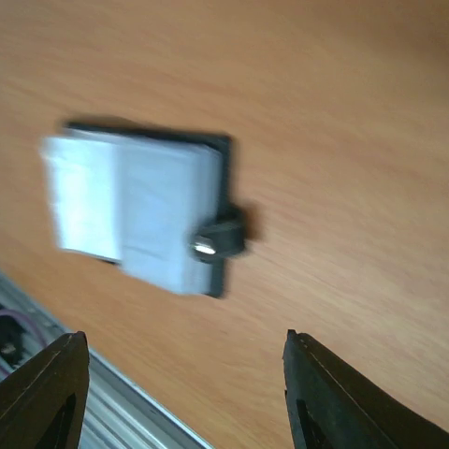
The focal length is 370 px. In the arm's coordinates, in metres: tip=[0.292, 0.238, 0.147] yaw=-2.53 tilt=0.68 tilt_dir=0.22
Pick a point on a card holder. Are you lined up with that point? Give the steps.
Card holder: pixel (140, 210)
Going straight down, the gripper lands at: (332, 243)
Error right in the image ≈ -0.121 m
Error up in the image ≈ 0.008 m
Image right, in the arm's axes = (cos(yaw), sin(yaw)) = (cos(-2.53), sin(-2.53)) = (-0.819, -0.574)
Image up, in the arm's axes = (-sin(yaw), cos(yaw)) = (0.574, -0.819)
Move = error right × image right + error up × image up = -0.121 × (-0.819, -0.574) + 0.008 × (0.574, -0.819) = (0.104, 0.063) m
New position = tip + move = (0.292, 0.238) + (0.104, 0.063) = (0.396, 0.301) m
Distance to move = √(0.104² + 0.063²) = 0.122 m
Lined up (within 0.02 m)? 0.122 ≥ 0.02, so no
